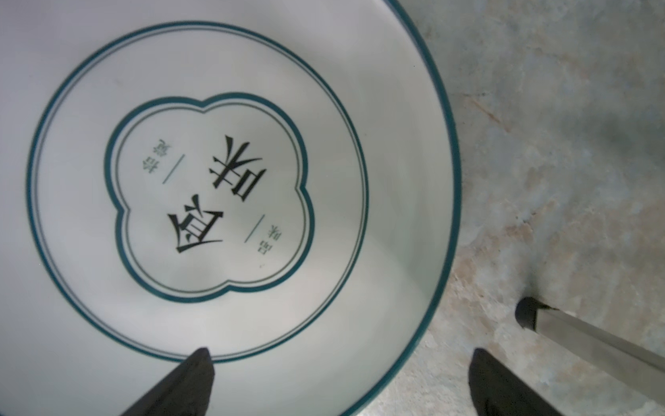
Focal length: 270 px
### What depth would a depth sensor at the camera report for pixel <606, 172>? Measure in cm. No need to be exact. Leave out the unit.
15

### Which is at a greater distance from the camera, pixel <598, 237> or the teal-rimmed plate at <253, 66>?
pixel <598, 237>

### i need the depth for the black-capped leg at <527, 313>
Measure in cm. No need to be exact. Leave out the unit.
14

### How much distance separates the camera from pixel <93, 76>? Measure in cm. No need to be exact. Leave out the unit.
11

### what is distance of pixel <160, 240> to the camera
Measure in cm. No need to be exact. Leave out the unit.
12

